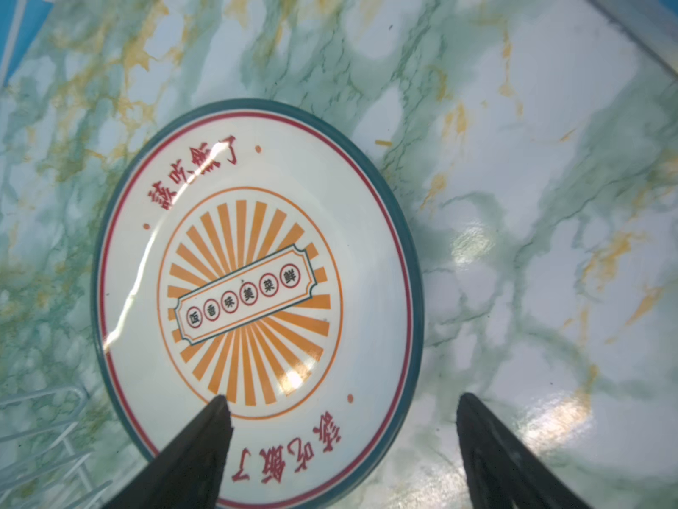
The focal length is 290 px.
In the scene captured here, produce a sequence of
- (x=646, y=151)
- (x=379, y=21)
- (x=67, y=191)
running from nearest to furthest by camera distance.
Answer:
(x=646, y=151) < (x=379, y=21) < (x=67, y=191)

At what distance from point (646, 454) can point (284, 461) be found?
0.167m

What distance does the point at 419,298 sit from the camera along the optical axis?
11.8cm

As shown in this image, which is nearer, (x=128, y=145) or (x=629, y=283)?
(x=629, y=283)

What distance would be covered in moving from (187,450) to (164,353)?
126mm

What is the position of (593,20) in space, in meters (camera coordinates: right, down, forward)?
(0.119, -0.103, 0.127)

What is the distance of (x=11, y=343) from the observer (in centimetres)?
26.6

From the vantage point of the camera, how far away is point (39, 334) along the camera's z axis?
0.254 meters

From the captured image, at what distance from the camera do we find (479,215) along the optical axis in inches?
5.66

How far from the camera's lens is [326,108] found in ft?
0.551

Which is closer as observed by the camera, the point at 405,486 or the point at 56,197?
the point at 405,486

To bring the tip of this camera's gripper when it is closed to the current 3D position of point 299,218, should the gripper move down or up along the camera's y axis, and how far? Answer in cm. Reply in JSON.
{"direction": "up", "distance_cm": 6.7}

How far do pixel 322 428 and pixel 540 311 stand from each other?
0.394 ft

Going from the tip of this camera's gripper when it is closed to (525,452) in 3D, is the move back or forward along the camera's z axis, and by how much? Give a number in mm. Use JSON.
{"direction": "back", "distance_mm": 30}

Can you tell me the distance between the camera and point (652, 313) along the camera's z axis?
0.404 ft

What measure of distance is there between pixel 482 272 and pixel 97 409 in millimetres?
300

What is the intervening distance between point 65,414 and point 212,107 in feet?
0.898

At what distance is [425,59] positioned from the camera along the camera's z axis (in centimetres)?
15.0

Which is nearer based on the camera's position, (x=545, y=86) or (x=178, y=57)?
(x=545, y=86)

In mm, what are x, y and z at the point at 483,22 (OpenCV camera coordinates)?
(74, -112, 141)

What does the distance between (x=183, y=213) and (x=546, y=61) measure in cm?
21.0

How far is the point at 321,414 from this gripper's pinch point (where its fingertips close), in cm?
6.1

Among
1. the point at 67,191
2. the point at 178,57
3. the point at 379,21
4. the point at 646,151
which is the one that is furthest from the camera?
the point at 67,191

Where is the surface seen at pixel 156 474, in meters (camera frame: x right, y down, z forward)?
(-0.042, 0.047, 0.067)

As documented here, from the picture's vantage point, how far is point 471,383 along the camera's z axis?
0.146 metres

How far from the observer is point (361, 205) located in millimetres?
130

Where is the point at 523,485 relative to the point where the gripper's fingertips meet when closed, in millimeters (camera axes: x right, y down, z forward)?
(36, -5, -38)
